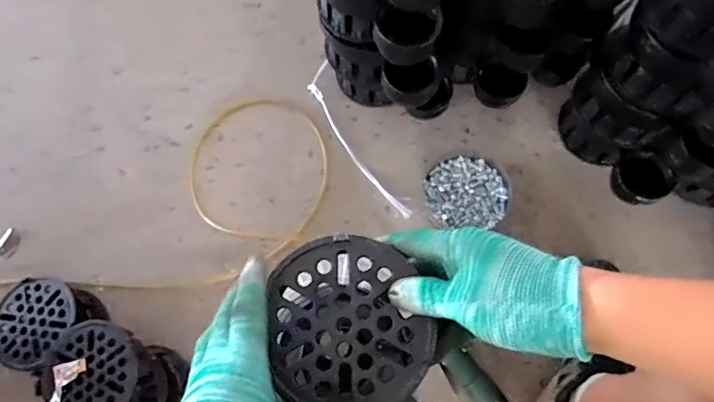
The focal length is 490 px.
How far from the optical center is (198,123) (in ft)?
2.695

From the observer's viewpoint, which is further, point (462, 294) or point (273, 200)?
point (273, 200)

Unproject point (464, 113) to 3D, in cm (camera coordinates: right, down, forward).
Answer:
(17.8, -14.5, 82.3)

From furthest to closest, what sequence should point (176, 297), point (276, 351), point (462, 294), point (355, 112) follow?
point (355, 112), point (176, 297), point (276, 351), point (462, 294)

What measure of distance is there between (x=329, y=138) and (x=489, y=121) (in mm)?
265

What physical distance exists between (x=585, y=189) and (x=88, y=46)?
87.0cm

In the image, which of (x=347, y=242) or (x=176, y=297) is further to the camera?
(x=176, y=297)

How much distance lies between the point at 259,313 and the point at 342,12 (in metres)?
0.433

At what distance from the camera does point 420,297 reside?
13.70 inches

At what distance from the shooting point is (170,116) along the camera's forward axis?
0.821m

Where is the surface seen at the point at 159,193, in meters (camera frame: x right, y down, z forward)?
(-0.324, -0.012, 0.792)

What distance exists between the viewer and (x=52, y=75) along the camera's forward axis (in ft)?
2.733

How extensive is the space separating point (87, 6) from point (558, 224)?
90.5 centimetres

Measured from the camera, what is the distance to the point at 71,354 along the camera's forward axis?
632mm

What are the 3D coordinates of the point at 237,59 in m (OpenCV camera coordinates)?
(-0.217, -0.255, 0.884)

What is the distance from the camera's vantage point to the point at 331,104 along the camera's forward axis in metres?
0.830

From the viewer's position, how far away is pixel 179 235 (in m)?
0.775

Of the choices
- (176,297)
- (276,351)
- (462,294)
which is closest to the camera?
(462,294)

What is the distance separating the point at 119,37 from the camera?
864 millimetres

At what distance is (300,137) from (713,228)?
65.2 cm

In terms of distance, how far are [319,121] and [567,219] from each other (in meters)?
0.422

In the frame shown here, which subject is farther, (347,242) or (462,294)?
(347,242)

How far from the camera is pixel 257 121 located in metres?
0.818
